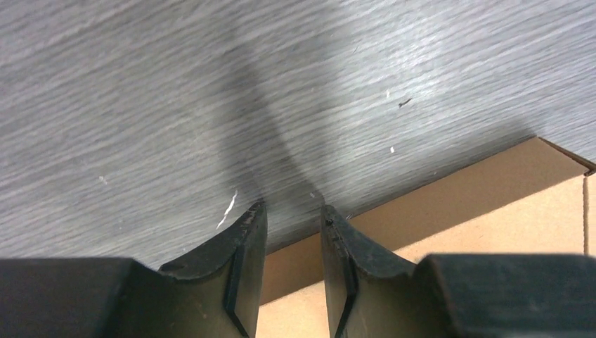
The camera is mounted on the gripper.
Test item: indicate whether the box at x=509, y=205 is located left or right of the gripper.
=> Right
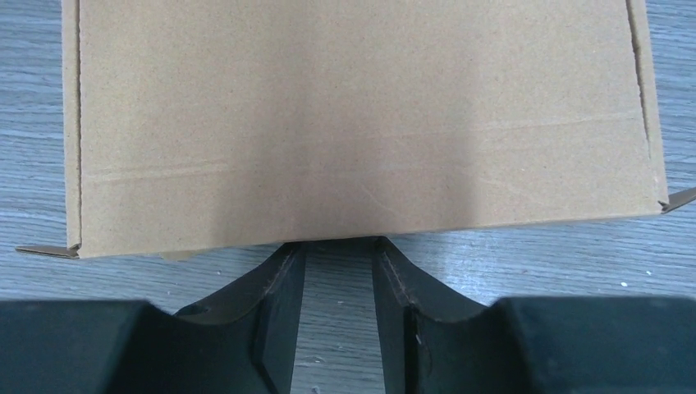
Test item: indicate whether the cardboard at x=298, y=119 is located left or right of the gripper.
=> Left
